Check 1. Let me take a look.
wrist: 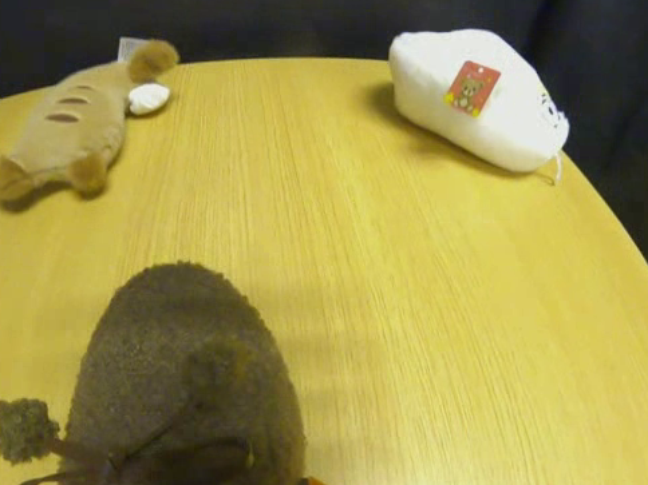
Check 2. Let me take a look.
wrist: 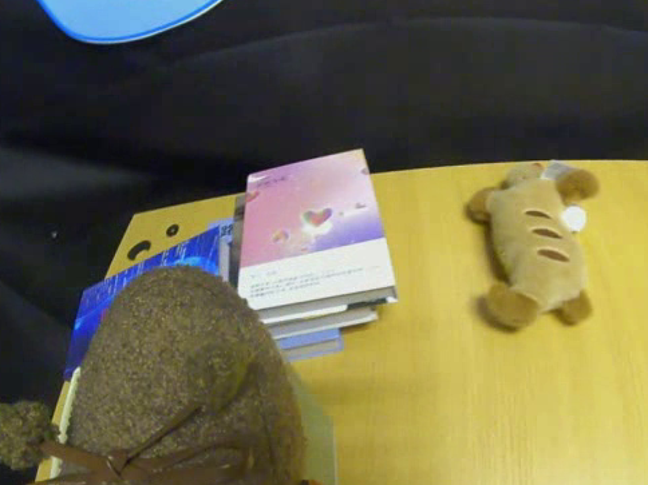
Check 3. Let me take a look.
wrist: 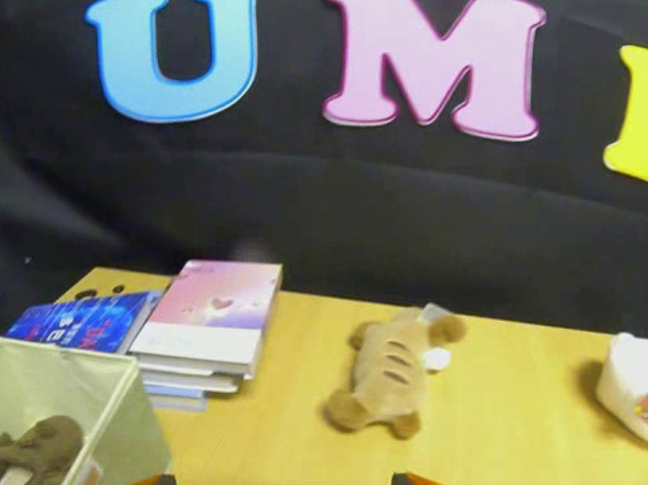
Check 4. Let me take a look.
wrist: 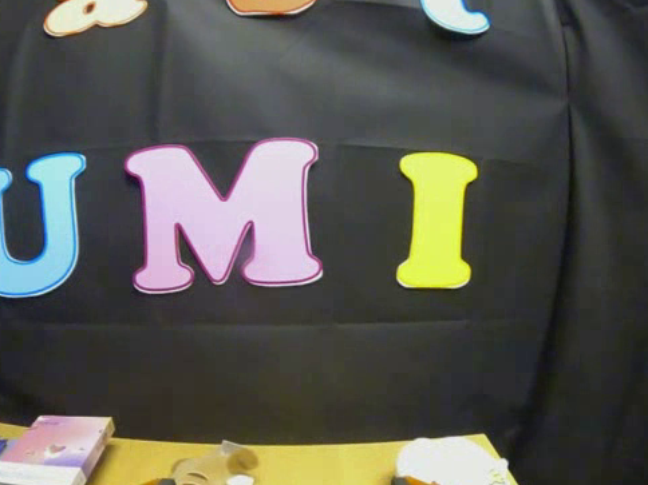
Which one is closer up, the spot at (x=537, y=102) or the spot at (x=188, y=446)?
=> spot at (x=188, y=446)
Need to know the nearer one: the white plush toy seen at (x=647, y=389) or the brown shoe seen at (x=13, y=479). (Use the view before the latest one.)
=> brown shoe
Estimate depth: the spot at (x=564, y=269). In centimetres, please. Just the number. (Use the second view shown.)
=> 40.8
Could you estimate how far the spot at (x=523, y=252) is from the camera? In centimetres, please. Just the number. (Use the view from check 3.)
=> 75.6
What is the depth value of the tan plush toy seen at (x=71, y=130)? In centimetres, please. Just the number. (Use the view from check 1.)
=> 32.0
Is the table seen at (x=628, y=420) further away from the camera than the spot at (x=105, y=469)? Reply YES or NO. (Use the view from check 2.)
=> YES
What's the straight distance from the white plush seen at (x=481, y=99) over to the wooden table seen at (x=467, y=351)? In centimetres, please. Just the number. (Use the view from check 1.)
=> 21.6
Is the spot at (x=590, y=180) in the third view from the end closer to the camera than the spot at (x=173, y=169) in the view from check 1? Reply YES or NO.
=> NO
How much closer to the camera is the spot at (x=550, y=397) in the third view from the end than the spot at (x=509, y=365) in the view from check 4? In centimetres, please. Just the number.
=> 55.2
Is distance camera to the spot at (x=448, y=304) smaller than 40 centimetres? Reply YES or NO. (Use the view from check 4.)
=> NO
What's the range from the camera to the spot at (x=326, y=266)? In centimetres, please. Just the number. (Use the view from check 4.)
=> 83.8
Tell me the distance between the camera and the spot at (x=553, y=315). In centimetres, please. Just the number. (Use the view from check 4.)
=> 93.1
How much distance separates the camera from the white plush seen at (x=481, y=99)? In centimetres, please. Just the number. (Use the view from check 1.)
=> 31.2
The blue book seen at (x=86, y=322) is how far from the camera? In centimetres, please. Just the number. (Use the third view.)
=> 58.4
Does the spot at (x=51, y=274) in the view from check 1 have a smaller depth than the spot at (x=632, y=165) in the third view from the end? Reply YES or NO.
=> YES
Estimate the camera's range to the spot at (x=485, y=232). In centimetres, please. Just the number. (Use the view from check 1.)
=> 34.0
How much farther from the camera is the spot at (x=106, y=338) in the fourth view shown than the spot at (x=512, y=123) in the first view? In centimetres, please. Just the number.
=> 44.5
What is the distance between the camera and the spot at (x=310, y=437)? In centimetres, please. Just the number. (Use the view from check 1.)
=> 21.0
